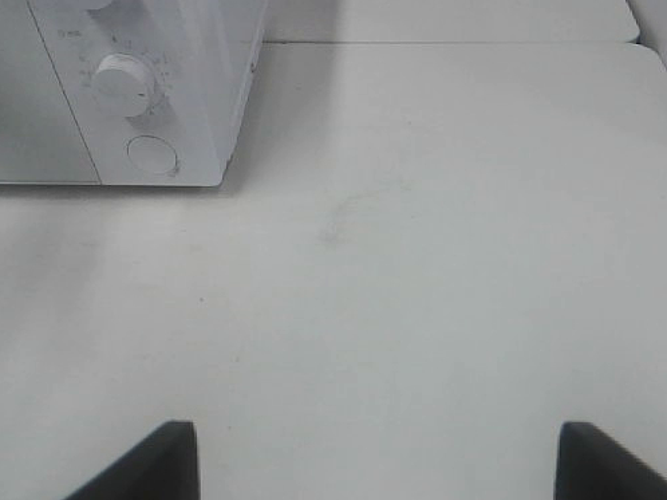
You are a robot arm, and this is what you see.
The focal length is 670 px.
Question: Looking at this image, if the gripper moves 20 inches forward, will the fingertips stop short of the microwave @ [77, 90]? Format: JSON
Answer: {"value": false}

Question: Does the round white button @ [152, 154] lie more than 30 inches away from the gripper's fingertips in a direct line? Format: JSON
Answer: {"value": false}

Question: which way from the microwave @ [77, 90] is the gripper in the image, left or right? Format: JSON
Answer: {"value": "right"}

